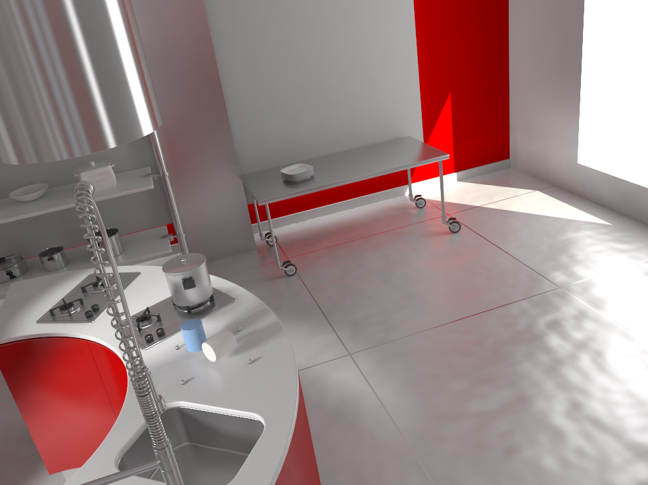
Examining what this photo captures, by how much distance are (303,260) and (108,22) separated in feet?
9.71

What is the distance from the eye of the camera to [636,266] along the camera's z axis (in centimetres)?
398

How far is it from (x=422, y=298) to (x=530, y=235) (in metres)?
1.22

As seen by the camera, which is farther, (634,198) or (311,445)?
(634,198)

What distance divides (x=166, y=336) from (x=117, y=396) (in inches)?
17.6

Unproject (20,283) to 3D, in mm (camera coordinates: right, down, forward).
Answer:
(-1582, 216, 3029)

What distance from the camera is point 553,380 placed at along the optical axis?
3085mm

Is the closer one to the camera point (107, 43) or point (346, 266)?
point (107, 43)

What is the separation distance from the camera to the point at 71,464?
2854 millimetres

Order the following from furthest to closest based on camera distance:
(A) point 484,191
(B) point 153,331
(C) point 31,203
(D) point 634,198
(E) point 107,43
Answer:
(A) point 484,191 → (D) point 634,198 → (C) point 31,203 → (B) point 153,331 → (E) point 107,43

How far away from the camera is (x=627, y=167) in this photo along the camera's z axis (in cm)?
480

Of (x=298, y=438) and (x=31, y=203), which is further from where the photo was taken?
(x=31, y=203)

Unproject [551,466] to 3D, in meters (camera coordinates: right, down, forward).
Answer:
(1.01, 0.99, 2.59)

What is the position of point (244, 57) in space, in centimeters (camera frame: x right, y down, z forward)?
(-62, -145, 455)

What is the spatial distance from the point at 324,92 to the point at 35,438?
3327mm

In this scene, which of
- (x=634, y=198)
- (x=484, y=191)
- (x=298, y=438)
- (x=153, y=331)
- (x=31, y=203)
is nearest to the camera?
(x=298, y=438)

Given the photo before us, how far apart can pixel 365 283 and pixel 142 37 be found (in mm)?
2410

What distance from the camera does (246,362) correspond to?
2121mm

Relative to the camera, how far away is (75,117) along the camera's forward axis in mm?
2020

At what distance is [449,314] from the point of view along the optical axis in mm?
3775

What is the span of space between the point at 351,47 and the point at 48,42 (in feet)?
10.6

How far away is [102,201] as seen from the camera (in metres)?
4.62

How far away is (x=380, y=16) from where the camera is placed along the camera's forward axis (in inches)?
188
